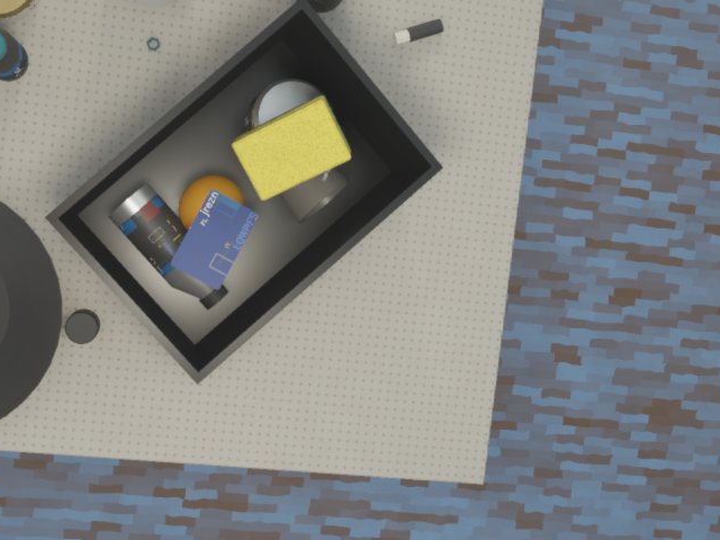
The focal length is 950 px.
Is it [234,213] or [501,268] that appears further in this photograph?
[501,268]

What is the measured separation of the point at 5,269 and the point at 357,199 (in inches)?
14.89

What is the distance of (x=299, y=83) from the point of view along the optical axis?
0.91m

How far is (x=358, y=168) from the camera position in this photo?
103.5 cm

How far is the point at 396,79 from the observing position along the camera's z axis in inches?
40.91

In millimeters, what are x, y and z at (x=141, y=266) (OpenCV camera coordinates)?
(-232, -4, 999)

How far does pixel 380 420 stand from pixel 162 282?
0.937 ft

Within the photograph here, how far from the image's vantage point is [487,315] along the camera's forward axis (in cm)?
107.9

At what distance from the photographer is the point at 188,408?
3.355 ft

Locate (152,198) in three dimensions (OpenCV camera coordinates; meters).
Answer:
(-0.209, -0.072, 0.952)

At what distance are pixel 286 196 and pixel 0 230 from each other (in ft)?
0.97

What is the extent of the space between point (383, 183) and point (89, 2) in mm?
358

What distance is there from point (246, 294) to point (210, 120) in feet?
0.62

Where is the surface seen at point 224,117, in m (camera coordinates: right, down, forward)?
(-0.144, -0.162, 1.004)

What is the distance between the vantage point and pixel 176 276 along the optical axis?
0.96 metres

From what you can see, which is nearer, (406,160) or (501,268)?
(406,160)

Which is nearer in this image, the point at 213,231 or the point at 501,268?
the point at 213,231

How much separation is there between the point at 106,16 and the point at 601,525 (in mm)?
1436

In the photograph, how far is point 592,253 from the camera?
188.1cm

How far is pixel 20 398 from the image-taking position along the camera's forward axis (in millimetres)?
966

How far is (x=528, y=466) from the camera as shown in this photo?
1.89m
